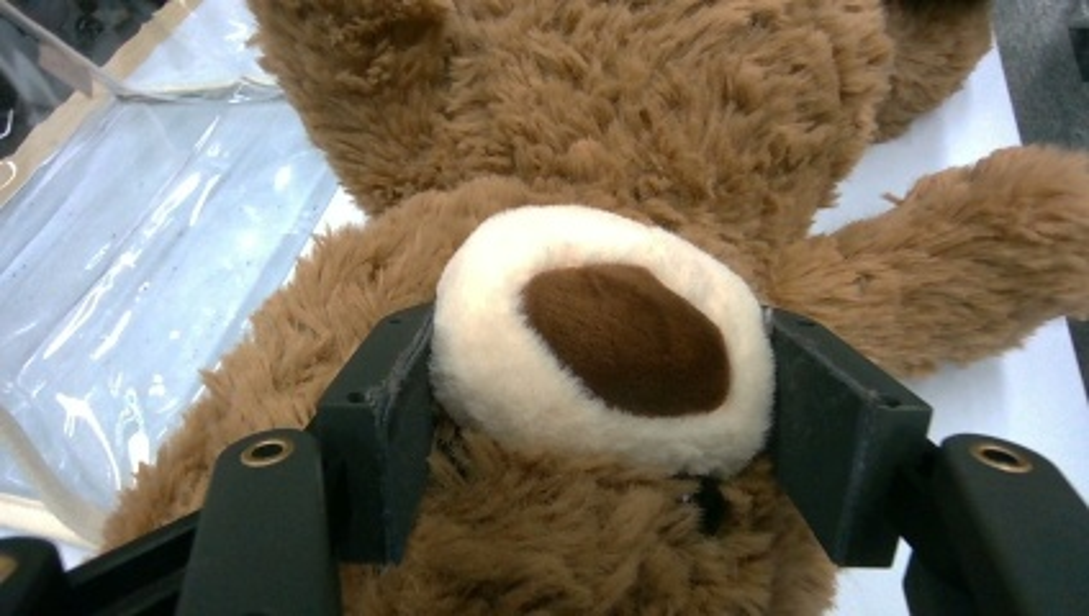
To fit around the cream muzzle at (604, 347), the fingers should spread 5.5 centimeters.
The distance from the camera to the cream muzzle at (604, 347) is 8.9 centimeters.
